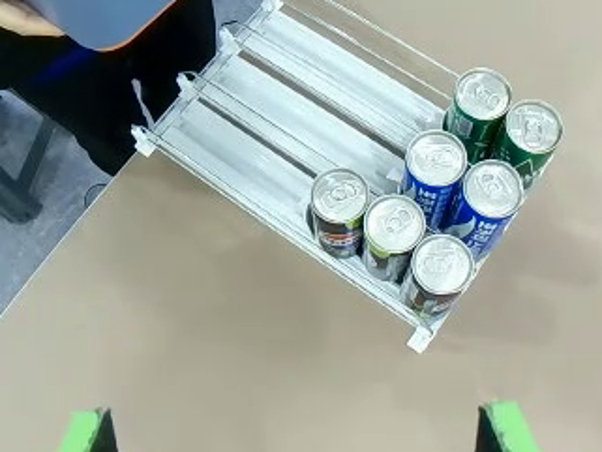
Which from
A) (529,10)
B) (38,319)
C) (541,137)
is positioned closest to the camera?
(541,137)

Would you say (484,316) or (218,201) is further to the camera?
(218,201)

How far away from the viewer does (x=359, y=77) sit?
0.736m

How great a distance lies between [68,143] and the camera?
1.754 metres

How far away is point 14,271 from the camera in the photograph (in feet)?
5.429

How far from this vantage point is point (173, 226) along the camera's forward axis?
2.315ft

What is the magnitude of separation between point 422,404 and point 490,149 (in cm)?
25.4

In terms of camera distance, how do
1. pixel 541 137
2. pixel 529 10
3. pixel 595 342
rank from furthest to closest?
pixel 529 10 > pixel 595 342 > pixel 541 137

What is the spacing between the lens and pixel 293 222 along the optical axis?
0.691 m

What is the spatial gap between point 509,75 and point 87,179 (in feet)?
4.199

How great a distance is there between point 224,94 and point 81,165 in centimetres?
111.5

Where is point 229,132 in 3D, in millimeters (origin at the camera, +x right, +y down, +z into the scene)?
(-78, -102, 727)

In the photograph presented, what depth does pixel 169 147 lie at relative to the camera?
72.5cm

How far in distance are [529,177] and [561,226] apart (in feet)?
0.337

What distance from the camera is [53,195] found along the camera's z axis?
1714 mm

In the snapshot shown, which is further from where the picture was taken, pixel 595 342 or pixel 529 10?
pixel 529 10

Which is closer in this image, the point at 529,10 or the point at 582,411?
the point at 582,411

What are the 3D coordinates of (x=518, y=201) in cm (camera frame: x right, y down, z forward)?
(18.1, -2.0, 54.0)

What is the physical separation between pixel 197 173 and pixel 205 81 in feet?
0.365

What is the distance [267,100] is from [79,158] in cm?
115.4

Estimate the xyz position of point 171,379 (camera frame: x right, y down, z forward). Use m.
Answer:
(-0.130, 0.155, 0.658)

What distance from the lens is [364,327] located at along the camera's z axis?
0.661 m

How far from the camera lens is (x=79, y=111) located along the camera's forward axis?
3.210ft
